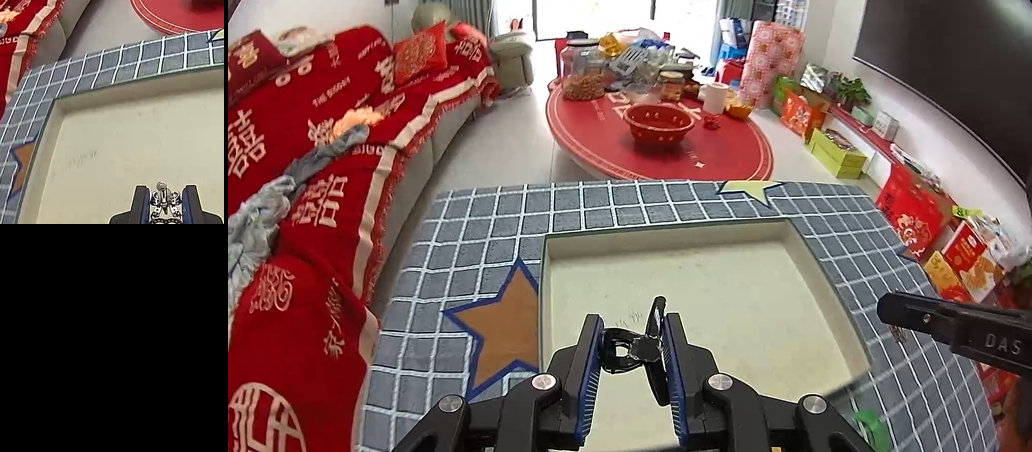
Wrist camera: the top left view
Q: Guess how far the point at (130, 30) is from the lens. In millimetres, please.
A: I'd say 1543 millimetres.
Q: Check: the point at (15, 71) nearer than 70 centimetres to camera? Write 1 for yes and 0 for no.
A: 0
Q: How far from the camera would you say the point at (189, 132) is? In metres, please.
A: 0.283 metres.
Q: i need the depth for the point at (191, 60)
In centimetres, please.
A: About 35.7 centimetres.
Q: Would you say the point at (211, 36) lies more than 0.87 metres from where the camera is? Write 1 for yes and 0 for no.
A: 0
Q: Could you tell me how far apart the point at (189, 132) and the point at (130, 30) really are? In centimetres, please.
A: About 136.8 centimetres apart.
